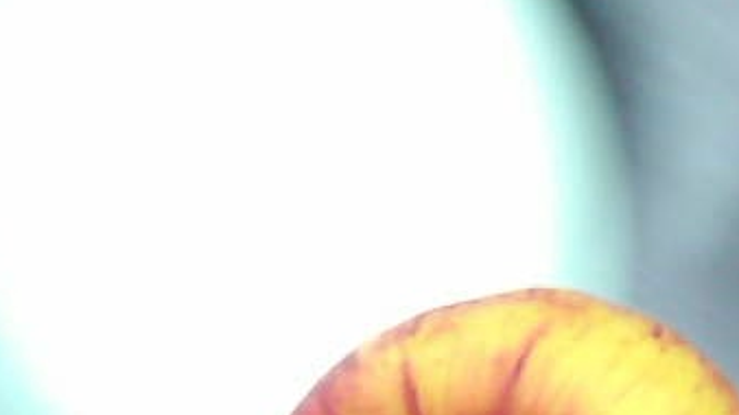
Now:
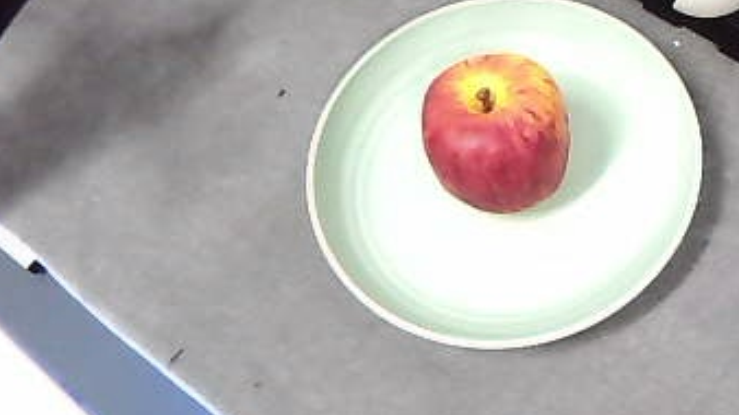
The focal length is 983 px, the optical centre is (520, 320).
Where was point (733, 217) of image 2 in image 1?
[698, 180]
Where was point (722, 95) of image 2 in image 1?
out of view
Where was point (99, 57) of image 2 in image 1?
out of view
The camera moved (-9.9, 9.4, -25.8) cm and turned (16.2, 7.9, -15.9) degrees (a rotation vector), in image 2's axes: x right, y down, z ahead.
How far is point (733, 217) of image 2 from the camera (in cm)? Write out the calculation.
Same point in image 1: (698, 180)
Lens distortion: small
With the camera's turn undone = (698, 180) rotated by (-16.2, -7.9, 15.9) degrees = (555, 492)
Shift in y = 492 − 217 = 275 px
Pixels from centre = 492 − 320 = 172 px
Depth = (focal length × move down − pixels from centre × move ahead) ÷ shift = (983 × 9.4 − 172 × (-25.8)) ÷ 275 = (9240.2 − (-4437.6)) ÷ 275 = 13677.8 ÷ 275 = 49.7 cm
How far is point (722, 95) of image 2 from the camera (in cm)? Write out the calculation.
Same point in image 1: out of view, so can't triangulate
Depth by eye ≈ 52.2 cm
